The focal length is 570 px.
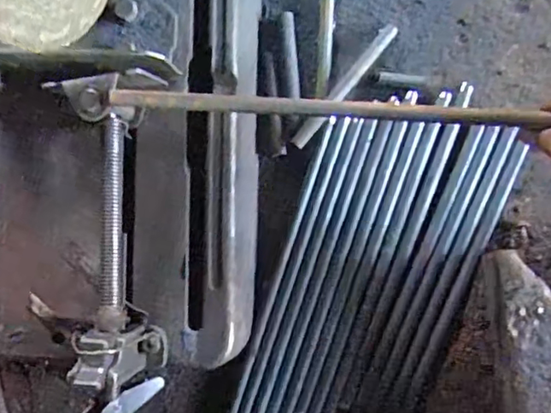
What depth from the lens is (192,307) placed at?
47.4cm

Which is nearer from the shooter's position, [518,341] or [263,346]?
[518,341]

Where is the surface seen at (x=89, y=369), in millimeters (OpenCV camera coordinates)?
(-136, 120, 417)

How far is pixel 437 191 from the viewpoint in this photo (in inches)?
20.10

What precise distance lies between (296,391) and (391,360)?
0.300 ft

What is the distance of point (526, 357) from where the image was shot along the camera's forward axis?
449 mm

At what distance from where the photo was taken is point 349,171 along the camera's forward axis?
51.7 cm

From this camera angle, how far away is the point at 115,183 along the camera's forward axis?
0.450 m

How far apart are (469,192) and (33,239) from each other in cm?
38.5

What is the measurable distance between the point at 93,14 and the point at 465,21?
35.6 cm

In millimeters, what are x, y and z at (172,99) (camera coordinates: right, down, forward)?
(-75, -77, 412)

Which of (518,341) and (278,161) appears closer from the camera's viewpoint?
(518,341)

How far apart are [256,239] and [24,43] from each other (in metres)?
0.327

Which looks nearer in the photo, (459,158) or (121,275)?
(121,275)

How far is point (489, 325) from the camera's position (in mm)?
495

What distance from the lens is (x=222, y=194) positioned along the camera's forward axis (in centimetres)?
47.4

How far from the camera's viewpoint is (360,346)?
51.3 centimetres

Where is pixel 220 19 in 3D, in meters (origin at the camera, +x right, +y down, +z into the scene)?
(-0.045, -0.156, 0.474)

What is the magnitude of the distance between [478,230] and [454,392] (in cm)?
14.7

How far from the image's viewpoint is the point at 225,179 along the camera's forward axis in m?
0.473

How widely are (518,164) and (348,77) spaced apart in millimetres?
169
